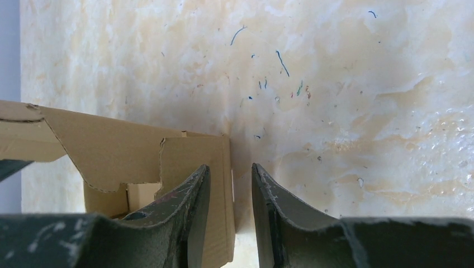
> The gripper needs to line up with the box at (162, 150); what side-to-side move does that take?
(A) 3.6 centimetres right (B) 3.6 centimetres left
B
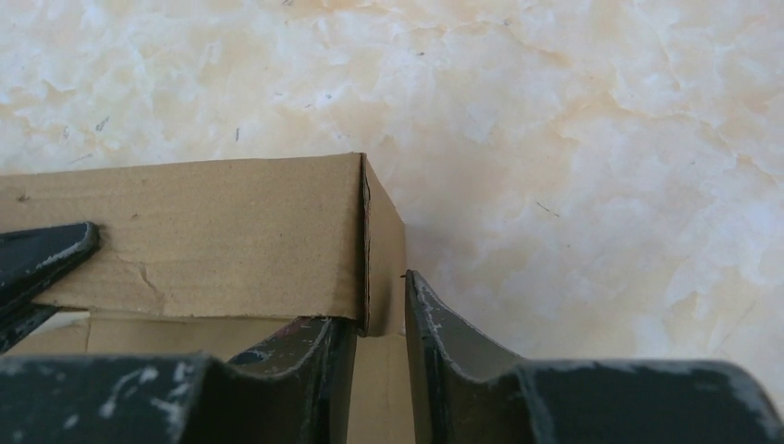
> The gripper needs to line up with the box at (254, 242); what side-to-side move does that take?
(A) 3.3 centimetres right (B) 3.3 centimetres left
B
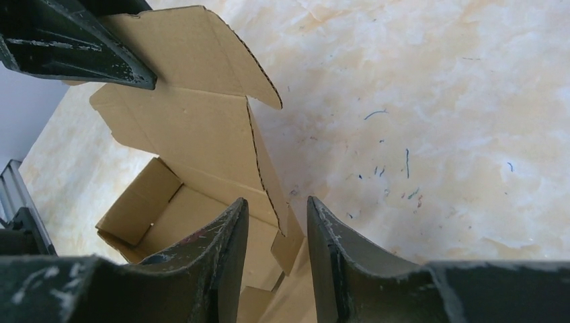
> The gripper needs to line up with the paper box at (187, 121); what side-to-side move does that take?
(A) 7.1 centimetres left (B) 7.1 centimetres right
A
